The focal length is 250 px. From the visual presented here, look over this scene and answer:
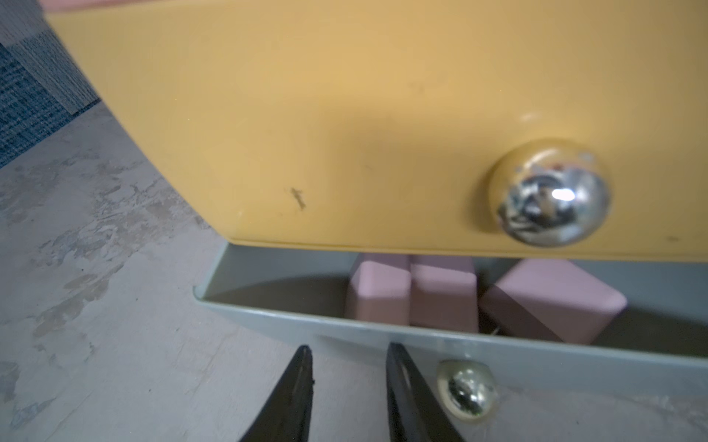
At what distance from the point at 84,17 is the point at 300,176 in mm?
55

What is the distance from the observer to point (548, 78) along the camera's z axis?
0.05m

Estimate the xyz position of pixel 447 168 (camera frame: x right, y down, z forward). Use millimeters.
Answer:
(24, -12, 61)

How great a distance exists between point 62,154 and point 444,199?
0.56 meters

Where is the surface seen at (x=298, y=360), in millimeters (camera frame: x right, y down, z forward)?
(-17, 44, 83)

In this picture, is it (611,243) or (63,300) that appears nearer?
(611,243)

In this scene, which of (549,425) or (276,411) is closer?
(276,411)

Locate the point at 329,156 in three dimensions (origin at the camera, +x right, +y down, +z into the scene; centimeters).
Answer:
(-0.5, -1.5, 6.5)

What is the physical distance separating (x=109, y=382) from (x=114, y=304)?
0.06m

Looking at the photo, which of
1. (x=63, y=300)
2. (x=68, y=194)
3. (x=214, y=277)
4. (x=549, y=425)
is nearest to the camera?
(x=214, y=277)

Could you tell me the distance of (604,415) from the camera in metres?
0.14

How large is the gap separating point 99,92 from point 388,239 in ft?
0.29

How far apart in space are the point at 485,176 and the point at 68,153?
558mm

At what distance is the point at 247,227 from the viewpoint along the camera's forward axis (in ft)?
0.30

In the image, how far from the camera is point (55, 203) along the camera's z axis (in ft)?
1.00

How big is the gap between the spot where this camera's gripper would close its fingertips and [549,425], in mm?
129

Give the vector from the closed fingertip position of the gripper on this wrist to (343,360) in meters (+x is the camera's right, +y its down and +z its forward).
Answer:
(-0.005, 0.037, 0.070)

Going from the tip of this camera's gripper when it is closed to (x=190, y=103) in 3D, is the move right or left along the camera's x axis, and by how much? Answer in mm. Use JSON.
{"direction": "left", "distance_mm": 40}

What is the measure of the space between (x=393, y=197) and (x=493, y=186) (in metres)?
0.03

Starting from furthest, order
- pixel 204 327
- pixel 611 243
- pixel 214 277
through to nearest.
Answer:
pixel 204 327 → pixel 214 277 → pixel 611 243

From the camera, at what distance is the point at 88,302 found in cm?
21.8

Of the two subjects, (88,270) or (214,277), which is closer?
(214,277)

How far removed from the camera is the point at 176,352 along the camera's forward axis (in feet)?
0.60

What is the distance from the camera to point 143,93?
62 mm

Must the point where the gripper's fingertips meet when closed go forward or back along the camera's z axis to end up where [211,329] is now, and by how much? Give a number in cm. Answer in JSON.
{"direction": "forward", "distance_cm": 9.6}

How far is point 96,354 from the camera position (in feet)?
0.62

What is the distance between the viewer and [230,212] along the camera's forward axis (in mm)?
87
